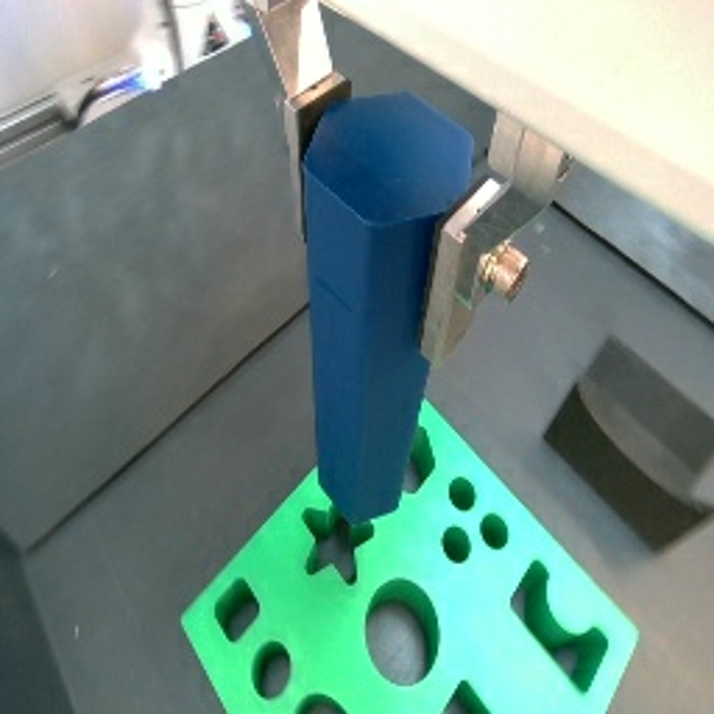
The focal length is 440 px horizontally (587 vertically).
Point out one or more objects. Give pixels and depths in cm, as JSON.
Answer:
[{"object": "green board", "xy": [308, 601], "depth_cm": 31.4}]

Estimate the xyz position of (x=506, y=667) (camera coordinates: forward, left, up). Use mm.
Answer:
(296, -108, -158)

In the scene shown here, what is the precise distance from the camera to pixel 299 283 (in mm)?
481

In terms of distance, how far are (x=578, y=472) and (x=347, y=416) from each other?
320 mm

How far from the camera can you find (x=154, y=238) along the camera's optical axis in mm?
398

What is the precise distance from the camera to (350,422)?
183 mm

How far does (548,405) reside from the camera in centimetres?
44.4

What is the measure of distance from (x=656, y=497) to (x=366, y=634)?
251 mm

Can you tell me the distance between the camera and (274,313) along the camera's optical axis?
0.469 m

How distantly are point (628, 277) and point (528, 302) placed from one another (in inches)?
5.30

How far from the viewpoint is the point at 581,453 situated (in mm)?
397

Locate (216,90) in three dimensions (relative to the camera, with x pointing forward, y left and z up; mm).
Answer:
(431, 132, 201)

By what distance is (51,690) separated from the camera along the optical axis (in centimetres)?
31.5

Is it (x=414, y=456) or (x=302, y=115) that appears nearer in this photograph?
(x=302, y=115)

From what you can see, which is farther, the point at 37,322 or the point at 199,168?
the point at 199,168

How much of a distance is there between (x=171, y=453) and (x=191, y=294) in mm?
116

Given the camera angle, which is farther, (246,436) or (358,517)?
(246,436)

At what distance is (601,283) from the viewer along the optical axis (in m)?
0.519
